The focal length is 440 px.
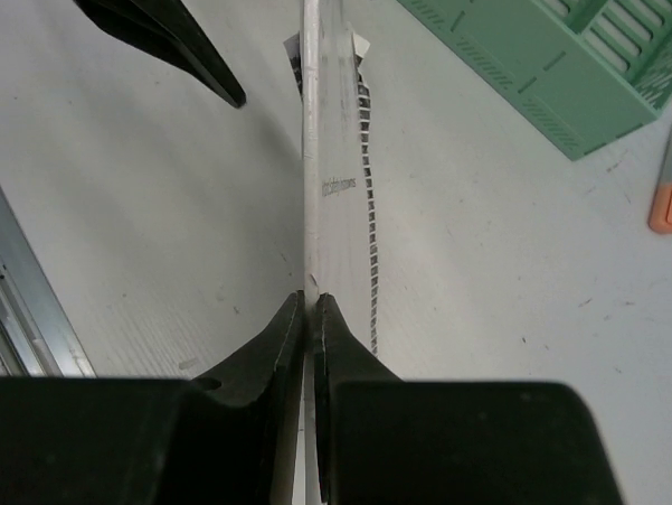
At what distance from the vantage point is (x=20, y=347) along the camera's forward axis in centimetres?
29.7

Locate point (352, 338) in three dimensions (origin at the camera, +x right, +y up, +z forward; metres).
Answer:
(0.004, -0.020, 0.103)

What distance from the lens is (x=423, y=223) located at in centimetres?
36.4

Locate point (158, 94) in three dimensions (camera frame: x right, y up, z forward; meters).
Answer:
(-0.140, 0.124, 0.342)

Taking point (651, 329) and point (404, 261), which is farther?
point (651, 329)

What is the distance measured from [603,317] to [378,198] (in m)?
0.223

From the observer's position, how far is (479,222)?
373 millimetres

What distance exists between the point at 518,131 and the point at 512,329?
177 mm

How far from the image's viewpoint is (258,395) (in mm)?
64

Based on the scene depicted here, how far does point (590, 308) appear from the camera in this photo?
37.9cm

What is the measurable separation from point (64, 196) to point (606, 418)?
465mm

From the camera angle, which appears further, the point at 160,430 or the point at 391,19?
the point at 391,19

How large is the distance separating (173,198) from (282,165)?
3.44 inches

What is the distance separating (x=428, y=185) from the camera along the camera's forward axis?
371 millimetres

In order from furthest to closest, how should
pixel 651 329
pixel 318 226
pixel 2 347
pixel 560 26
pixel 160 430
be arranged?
pixel 651 329
pixel 560 26
pixel 2 347
pixel 318 226
pixel 160 430

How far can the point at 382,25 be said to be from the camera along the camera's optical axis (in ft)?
1.274

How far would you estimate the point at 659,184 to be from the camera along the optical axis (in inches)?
16.22
